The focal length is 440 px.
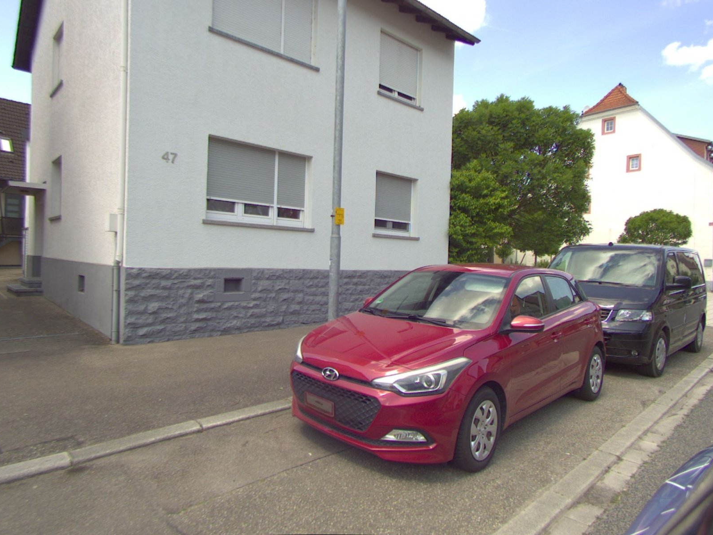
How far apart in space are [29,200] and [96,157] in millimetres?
7095

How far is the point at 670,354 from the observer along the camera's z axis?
7.55 metres

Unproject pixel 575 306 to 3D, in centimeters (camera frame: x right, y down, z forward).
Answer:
(229, 39, 483)

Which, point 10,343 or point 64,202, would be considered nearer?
point 10,343

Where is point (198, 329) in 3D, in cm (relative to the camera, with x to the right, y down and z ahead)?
(-257, 97, 703)

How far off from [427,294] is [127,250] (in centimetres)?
434

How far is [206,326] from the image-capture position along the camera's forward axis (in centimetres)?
709

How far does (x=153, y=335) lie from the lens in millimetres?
6526

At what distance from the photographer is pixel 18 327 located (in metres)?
6.98

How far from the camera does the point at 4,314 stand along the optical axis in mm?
7986

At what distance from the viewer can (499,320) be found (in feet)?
15.7

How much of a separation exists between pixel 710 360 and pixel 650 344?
2472 mm

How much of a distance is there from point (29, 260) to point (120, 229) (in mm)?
8295

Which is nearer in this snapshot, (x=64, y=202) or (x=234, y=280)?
(x=234, y=280)

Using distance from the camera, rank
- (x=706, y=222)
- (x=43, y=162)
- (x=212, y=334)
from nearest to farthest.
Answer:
(x=212, y=334), (x=43, y=162), (x=706, y=222)

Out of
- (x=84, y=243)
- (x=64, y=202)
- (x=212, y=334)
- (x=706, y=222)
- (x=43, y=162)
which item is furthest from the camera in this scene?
(x=706, y=222)

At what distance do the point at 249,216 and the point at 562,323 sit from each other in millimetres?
5418

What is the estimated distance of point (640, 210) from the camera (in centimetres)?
3422

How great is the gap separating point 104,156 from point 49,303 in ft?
14.4

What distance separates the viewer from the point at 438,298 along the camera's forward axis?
5355mm

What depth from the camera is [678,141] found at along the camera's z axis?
107 feet

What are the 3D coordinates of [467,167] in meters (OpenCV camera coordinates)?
(3.13, -2.73, 12.79)

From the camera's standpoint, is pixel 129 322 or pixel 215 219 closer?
pixel 129 322
